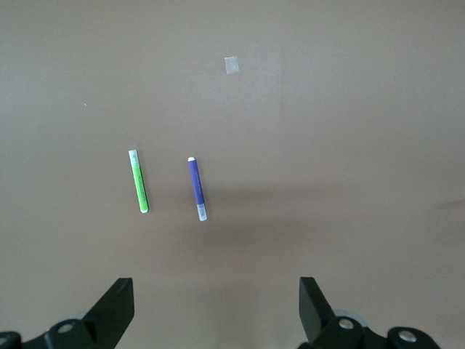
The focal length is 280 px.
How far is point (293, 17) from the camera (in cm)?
51.0
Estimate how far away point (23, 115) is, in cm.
57.5
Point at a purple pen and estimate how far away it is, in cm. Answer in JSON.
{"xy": [196, 187], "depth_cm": 57.9}
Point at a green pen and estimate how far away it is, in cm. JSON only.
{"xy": [138, 181], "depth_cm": 57.9}
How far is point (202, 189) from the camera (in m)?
0.581
